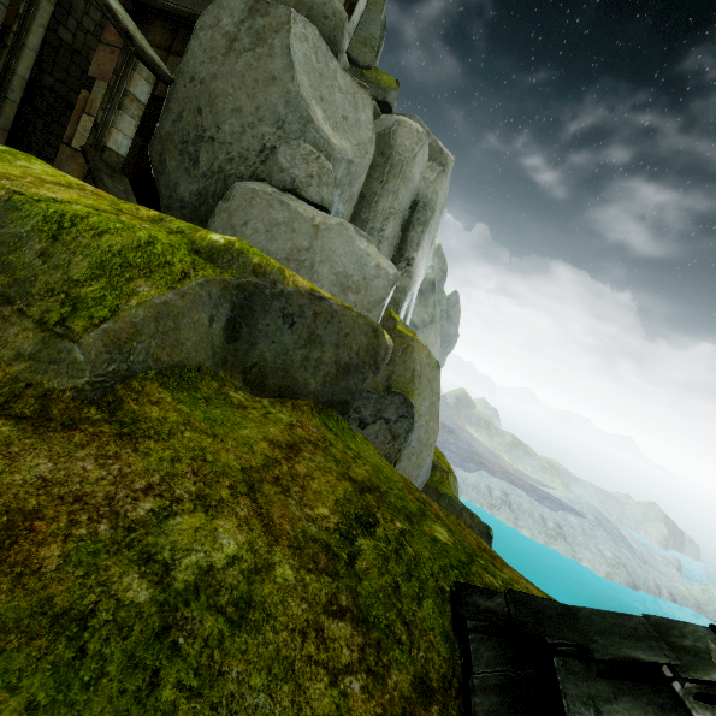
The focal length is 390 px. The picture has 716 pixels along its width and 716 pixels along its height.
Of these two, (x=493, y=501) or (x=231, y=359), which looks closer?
(x=231, y=359)

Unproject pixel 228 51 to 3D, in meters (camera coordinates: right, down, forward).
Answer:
(-3.04, -7.19, 8.79)

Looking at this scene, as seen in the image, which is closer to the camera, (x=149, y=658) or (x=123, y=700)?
(x=123, y=700)

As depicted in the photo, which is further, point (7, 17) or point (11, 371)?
point (7, 17)

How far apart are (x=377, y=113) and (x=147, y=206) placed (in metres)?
8.96

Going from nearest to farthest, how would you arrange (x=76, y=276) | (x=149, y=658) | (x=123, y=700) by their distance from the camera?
1. (x=123, y=700)
2. (x=149, y=658)
3. (x=76, y=276)

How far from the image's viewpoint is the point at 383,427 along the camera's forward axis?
1227 cm

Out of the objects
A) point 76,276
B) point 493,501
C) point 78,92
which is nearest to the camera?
point 76,276

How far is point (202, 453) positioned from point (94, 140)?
8.19m

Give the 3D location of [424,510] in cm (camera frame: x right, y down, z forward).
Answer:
(58, 134, 344)

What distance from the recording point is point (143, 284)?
2532mm

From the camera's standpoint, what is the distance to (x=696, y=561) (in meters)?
77.8

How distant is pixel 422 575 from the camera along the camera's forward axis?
2.43 metres

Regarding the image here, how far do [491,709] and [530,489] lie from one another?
214 ft

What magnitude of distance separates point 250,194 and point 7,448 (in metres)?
7.47

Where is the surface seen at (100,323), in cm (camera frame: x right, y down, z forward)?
(-146, -20, 218)

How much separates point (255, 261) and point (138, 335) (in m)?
1.33

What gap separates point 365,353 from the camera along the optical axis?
411 centimetres

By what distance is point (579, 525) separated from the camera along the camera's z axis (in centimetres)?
5445

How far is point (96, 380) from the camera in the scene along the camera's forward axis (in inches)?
85.5

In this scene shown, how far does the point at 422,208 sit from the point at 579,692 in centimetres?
1606

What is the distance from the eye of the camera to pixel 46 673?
1.11 meters

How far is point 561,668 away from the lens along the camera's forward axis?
66.1 inches
